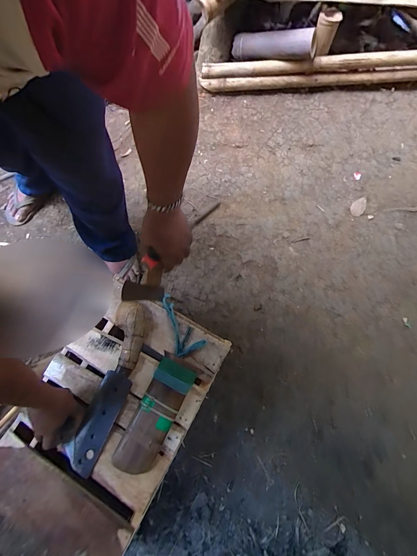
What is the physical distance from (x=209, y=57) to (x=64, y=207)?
31.59 inches

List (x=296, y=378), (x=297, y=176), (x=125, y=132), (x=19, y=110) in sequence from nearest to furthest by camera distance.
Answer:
1. (x=19, y=110)
2. (x=296, y=378)
3. (x=297, y=176)
4. (x=125, y=132)

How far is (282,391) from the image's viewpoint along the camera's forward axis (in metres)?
0.839

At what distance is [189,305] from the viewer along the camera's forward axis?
907 mm

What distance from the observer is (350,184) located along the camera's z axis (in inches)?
40.49

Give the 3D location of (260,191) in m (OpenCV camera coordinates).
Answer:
(0.191, -0.314, 1.022)

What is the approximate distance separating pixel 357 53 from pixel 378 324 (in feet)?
3.206

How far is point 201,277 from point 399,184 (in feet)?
2.606

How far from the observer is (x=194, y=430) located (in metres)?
0.795

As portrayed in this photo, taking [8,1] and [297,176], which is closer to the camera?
[8,1]

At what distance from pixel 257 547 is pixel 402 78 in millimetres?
1626

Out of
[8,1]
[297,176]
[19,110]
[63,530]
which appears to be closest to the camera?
[8,1]

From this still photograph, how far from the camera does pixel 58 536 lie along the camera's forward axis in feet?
1.870

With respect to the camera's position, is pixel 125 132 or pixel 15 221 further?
pixel 125 132

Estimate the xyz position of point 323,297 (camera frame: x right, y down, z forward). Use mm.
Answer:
(370, 64, 901)

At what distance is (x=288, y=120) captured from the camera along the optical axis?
3.605 ft

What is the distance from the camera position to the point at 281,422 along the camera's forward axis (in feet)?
2.684

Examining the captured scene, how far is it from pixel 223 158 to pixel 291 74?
41.7cm

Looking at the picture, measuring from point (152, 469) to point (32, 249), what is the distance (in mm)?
888

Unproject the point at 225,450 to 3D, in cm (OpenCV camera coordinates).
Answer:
(4.8, 48.7, 79.5)

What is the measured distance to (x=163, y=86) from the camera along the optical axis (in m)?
0.272

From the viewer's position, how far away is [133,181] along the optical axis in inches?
42.04

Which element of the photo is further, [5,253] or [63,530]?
[5,253]
